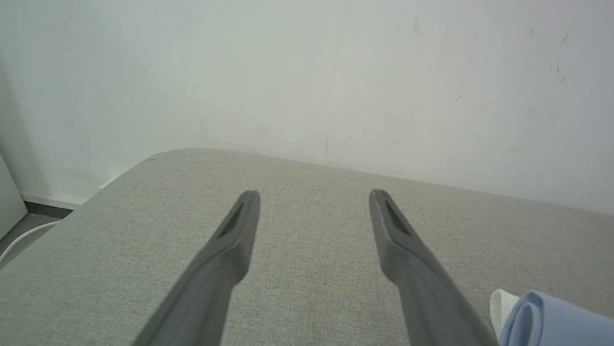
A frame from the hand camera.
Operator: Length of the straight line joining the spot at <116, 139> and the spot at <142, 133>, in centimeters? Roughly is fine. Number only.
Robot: 8
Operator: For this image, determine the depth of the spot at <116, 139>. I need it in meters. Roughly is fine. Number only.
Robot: 0.71
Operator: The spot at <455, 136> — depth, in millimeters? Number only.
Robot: 569
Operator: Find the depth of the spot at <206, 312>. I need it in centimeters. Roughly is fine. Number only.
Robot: 7
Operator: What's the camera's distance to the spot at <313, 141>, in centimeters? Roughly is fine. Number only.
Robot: 63
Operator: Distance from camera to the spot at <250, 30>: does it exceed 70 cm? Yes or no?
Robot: no
